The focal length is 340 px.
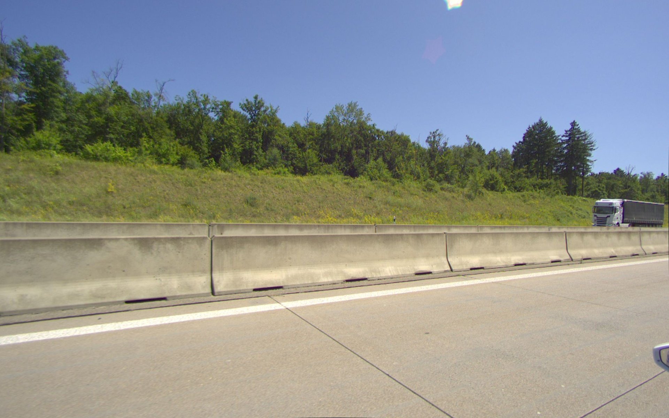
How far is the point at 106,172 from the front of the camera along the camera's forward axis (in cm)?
2986

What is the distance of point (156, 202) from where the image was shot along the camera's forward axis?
2741 cm

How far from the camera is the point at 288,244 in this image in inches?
270

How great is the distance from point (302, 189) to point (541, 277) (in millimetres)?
31849

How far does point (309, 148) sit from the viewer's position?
65135 mm

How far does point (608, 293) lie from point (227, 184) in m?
32.3

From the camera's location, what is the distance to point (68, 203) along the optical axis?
25.1 meters

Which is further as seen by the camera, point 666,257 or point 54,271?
point 666,257

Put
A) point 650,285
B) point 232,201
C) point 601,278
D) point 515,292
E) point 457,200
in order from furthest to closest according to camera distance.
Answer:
point 457,200, point 232,201, point 601,278, point 650,285, point 515,292

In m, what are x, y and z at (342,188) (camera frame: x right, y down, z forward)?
(0.65, -2.62, 41.30)

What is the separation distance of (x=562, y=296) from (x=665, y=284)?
135 inches

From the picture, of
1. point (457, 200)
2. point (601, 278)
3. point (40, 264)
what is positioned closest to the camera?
point (40, 264)

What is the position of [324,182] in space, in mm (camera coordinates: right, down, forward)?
(-1462, -3336, 41275)

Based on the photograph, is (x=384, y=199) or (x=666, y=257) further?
(x=384, y=199)

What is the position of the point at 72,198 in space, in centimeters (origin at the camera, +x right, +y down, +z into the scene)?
(-1971, -94, 2562)

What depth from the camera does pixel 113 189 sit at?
2803 centimetres

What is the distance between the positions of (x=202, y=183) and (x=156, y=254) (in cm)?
2934

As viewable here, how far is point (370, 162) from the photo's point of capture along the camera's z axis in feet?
244

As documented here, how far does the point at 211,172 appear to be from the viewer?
1384 inches

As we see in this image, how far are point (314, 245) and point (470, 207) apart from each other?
152 feet

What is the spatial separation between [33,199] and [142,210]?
690 centimetres

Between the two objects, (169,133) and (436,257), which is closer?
(436,257)

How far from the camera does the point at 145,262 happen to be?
18.3 ft
